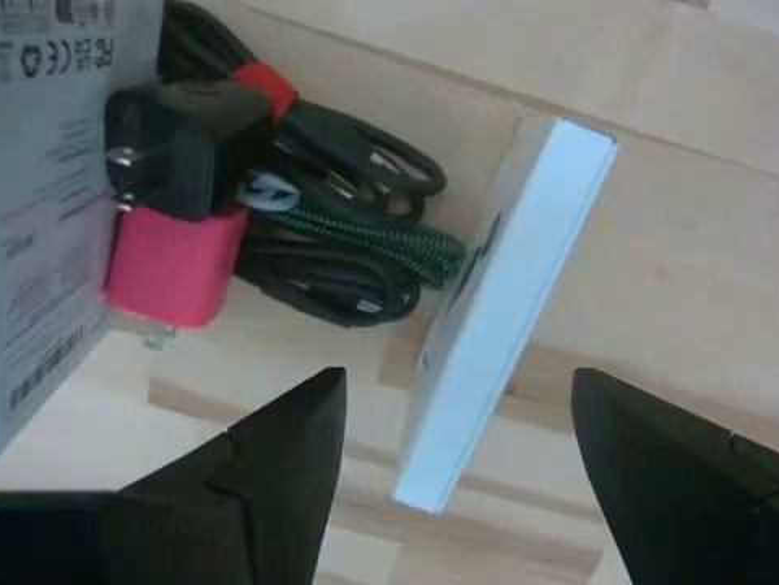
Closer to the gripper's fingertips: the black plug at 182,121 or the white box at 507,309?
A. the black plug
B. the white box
B.

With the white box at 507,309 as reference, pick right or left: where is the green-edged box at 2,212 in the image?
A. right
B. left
B.

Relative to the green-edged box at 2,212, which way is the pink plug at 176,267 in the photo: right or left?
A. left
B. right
B.

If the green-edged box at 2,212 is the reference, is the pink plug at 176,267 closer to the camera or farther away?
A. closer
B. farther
B.

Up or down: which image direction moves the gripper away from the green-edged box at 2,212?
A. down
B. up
A.

